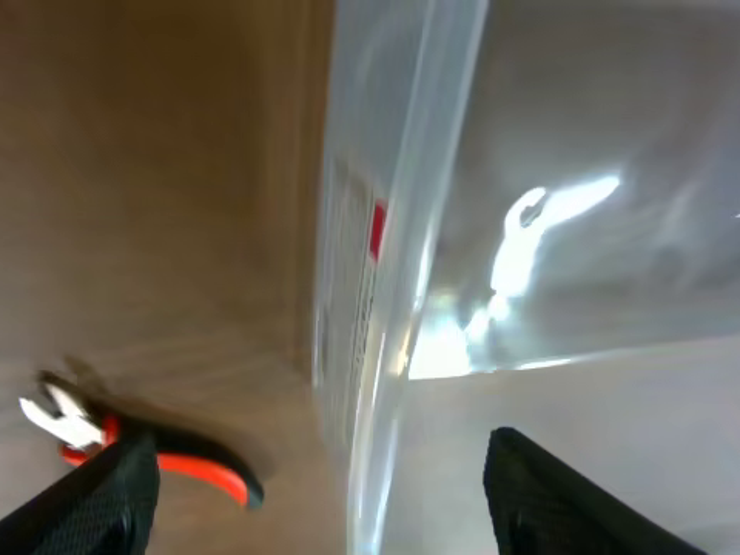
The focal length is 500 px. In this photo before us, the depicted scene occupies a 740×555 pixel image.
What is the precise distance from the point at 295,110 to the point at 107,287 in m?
0.090

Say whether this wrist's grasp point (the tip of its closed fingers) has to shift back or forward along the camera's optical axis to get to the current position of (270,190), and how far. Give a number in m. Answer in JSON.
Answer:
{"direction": "forward", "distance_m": 0.077}

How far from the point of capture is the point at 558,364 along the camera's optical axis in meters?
0.261

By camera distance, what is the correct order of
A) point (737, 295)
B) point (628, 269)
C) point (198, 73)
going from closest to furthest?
1. point (198, 73)
2. point (628, 269)
3. point (737, 295)

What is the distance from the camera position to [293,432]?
0.741 feet

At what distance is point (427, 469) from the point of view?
10.61 inches

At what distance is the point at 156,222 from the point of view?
163 mm

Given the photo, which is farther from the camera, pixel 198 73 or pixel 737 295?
pixel 737 295

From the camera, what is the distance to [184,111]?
15.1 centimetres

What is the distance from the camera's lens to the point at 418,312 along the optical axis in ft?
0.710

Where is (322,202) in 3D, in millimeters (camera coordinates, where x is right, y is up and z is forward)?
(-17, 27, 180)

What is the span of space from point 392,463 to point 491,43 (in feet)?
0.645

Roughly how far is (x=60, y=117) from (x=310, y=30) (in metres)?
0.080

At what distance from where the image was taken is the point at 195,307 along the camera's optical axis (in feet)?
0.597

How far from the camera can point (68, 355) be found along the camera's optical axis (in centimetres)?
17.4

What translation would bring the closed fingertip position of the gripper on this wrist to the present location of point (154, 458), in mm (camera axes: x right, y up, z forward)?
(-33, -2, 1)

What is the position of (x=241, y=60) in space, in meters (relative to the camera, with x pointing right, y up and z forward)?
(-0.040, 0.066, 0.150)

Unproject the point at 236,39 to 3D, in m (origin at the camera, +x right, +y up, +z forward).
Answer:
(-0.040, 0.072, 0.147)

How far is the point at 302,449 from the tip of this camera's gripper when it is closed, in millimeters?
147

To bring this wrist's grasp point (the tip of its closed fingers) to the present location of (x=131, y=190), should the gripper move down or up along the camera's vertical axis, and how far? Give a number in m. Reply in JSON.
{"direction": "up", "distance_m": 0.062}

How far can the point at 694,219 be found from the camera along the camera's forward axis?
9.53 inches

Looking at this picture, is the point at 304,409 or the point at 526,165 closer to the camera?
the point at 526,165

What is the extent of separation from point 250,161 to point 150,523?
0.372 feet

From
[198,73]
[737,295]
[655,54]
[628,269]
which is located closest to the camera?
[198,73]

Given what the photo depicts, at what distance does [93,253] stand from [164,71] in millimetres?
65

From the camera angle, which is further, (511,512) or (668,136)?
(668,136)

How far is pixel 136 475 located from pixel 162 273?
0.102 m
